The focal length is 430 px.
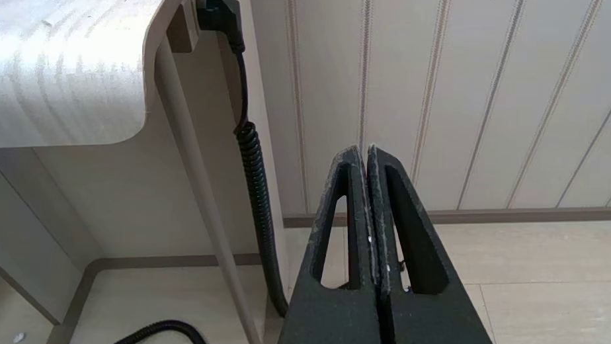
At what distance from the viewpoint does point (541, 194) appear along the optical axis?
106.6 cm

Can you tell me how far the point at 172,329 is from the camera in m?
0.99

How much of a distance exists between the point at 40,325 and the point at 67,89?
98.6 centimetres

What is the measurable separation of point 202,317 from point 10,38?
2.779 ft

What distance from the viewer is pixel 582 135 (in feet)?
2.96

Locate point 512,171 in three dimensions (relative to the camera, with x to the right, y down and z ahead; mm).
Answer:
(504, -3, 1000)

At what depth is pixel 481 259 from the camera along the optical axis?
3.485ft

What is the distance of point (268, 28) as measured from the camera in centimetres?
73.6

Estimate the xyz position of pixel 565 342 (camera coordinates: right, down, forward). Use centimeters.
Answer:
(58.4, 38.2, 90.8)

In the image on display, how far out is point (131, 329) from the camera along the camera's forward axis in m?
1.02

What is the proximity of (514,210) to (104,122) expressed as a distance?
42.61 inches

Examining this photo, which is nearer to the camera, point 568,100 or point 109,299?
point 568,100

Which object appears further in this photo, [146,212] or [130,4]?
[146,212]

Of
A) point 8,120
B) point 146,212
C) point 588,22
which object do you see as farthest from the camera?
point 146,212

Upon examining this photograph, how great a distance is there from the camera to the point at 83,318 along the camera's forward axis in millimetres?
1055

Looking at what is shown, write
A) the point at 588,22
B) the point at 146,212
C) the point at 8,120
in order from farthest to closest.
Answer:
the point at 146,212 → the point at 588,22 → the point at 8,120

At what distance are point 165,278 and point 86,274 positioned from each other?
20.6 centimetres

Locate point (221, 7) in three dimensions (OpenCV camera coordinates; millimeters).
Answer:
(-77, -152, 395)

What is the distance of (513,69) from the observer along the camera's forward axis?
78.5 centimetres

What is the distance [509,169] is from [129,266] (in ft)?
3.27

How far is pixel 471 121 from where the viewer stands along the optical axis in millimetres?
884

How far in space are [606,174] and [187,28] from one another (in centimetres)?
105.4
